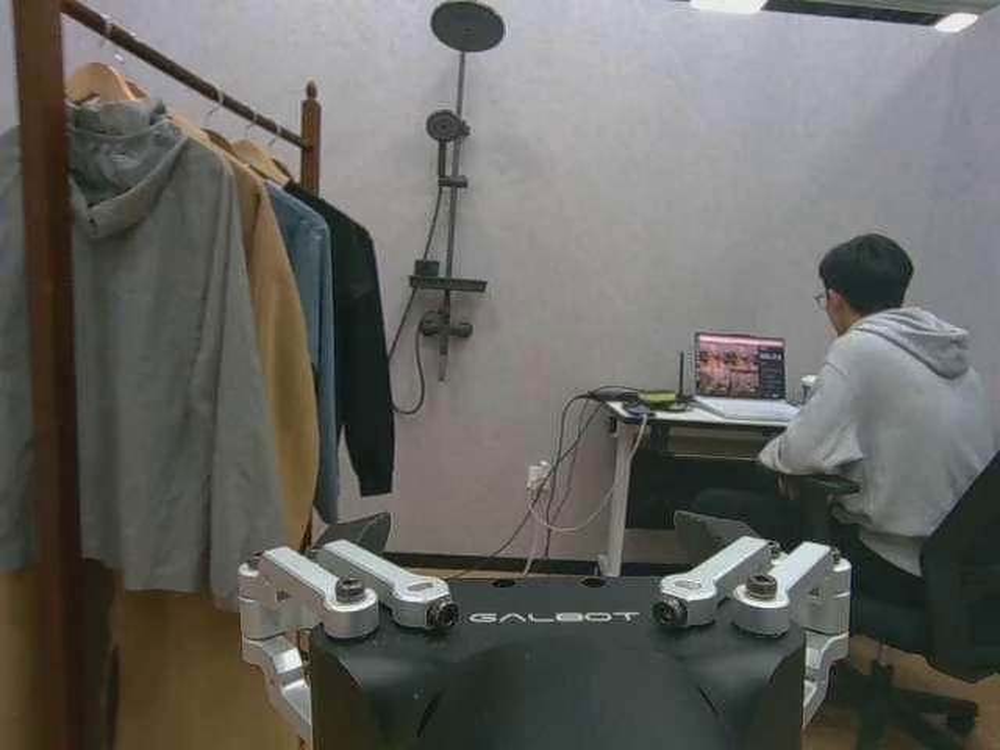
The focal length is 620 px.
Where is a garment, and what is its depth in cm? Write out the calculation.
Position in the image: (894, 421)
Edge pixels: (838, 517), (961, 329)
Size in the image = sqrt((961 - 838)^2 + (517 - 329)^2) = 225 px
True size ≈ 50.1 cm
Distance from the camera = focal length * true size / size in the image = 620 * 50.1 / 225 = 138.1 cm
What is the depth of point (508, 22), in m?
2.209
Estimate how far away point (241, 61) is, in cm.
218.8
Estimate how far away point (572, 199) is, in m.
2.299
